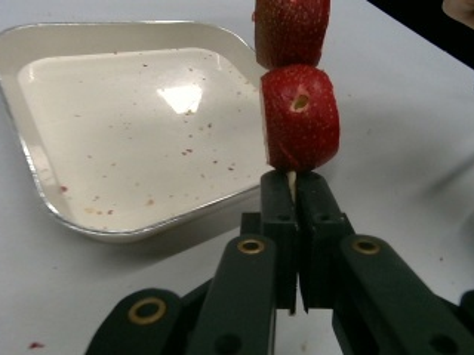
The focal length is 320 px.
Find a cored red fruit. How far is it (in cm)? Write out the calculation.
Location: (301, 114)
Edge pixels: (296, 65), (305, 171)
Apparent span = √((305 - 296)² + (171 - 65)²) = 106 px
Actual span ≈ 3.0 cm
Depth = focal length × actual span / apparent span = 320 × 3.0 / 106 = 9.1 cm
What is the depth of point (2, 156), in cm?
14.0
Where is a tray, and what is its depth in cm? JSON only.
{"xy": [132, 99], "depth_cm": 18.2}
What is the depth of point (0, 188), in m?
0.130
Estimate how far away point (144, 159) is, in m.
0.156
